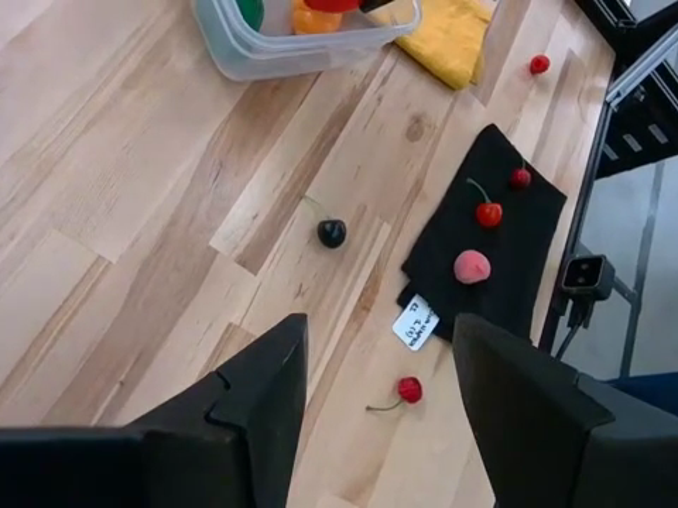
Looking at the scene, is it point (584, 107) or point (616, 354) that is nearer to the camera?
point (584, 107)

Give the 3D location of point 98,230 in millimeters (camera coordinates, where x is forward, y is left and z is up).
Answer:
(314, 164, 16)

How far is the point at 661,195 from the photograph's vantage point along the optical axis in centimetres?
256.3

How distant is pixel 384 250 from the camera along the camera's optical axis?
43.0 cm

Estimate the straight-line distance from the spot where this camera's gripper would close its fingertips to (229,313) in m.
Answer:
0.261

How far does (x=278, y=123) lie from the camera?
0.396 m

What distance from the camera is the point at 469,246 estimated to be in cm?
47.1

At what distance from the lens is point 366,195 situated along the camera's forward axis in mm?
430

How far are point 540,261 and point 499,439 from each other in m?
0.468

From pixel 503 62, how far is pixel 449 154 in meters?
0.175

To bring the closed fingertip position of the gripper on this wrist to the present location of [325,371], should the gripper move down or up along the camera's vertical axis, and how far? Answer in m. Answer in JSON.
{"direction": "down", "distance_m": 0.078}

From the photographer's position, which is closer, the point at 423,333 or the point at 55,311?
the point at 55,311

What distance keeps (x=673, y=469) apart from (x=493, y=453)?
0.043 m

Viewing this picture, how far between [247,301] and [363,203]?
0.142 meters

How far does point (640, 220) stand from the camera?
2389 millimetres

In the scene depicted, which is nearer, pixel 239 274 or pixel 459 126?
pixel 239 274

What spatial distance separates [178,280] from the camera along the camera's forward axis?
336 mm

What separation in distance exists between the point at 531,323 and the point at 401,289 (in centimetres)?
17.8

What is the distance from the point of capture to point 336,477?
373mm

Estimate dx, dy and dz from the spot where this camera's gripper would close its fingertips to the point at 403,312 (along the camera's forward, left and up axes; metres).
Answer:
(0.316, -0.048, -0.034)

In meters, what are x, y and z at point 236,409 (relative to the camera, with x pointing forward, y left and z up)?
(0.062, 0.014, -0.021)

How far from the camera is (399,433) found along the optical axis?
40.7cm

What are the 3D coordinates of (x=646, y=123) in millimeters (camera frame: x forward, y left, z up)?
(790, -541, 230)

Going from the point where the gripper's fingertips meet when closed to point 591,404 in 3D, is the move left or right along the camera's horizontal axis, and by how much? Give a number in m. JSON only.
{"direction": "right", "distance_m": 0.023}

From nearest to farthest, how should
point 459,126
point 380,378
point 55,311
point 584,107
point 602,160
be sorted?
1. point 55,311
2. point 380,378
3. point 459,126
4. point 584,107
5. point 602,160

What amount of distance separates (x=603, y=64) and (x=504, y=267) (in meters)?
0.443

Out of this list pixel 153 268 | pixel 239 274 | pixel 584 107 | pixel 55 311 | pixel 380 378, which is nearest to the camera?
pixel 55 311
